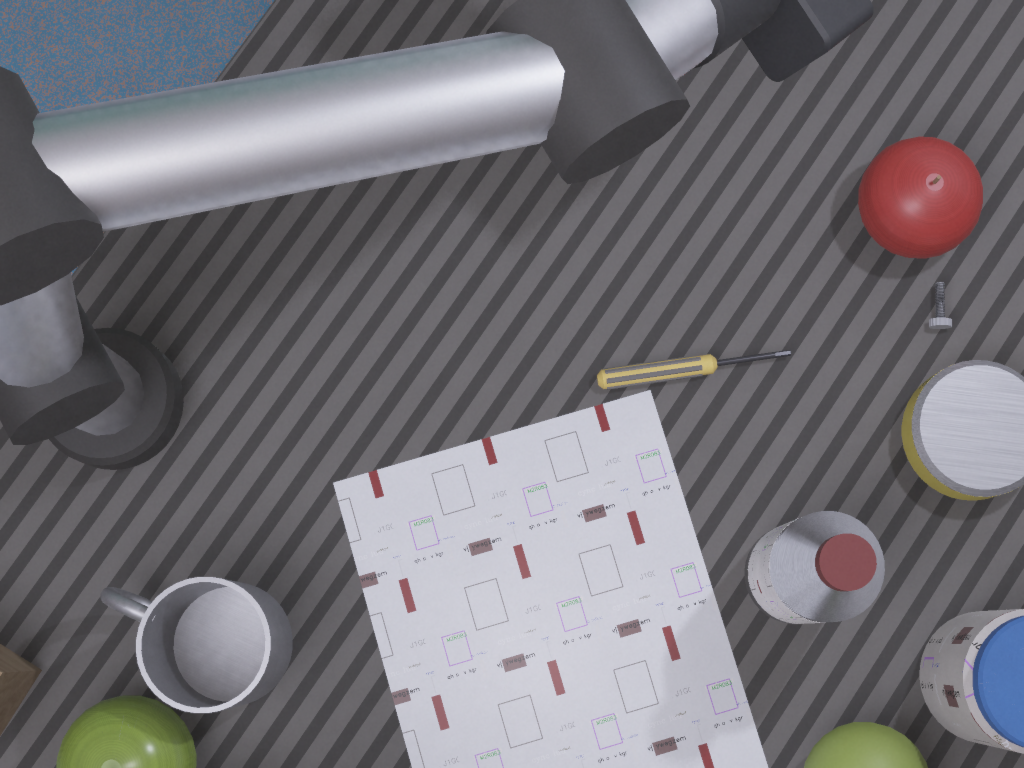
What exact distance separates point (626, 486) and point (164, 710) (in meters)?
0.313

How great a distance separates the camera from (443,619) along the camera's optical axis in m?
0.983

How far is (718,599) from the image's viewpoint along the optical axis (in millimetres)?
984

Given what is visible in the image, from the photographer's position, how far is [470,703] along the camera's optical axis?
3.197 ft

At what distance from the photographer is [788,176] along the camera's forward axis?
1.028 m

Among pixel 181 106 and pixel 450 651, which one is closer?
pixel 181 106

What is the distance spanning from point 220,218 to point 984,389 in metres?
0.496

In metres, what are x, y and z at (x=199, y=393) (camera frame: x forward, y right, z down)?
(1.006, -0.200, 0.006)

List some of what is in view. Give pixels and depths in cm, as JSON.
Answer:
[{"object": "bolt", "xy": [940, 310], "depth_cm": 100.4}, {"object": "can", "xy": [967, 430], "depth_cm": 96.5}]

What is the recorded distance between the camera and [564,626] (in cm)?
98.2

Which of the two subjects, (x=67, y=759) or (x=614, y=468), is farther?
(x=614, y=468)

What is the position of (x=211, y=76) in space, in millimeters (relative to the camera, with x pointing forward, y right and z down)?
(1842, -351, -359)

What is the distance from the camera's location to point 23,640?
3.221 feet

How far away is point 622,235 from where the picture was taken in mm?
1022

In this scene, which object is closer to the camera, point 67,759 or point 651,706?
point 67,759

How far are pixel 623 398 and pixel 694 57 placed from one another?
0.323m

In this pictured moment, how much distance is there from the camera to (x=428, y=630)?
38.65 inches

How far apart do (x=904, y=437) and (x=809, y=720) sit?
0.186 meters
